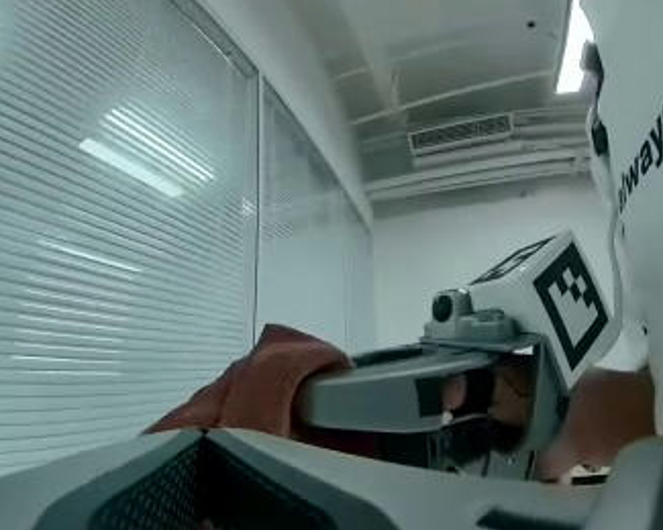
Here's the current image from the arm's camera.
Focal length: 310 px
the spot at pixel (370,135) camera distance (centimetres): 294.3
the spot at pixel (462,266) camera distance (centimetres): 298.7
the spot at pixel (107,266) camera distance (centimetres): 45.8
the spot at pixel (272,113) camera distance (centimetres): 124.9
the spot at pixel (78,308) camera distance (centimetres): 39.2
the spot at pixel (49,408) camera distance (centimetres): 31.3
measured depth of the spot at pixel (296,498) (centimetres): 6.2
distance from the spot at pixel (78,308) to the spot at pixel (107,266) (centimetres): 10.1
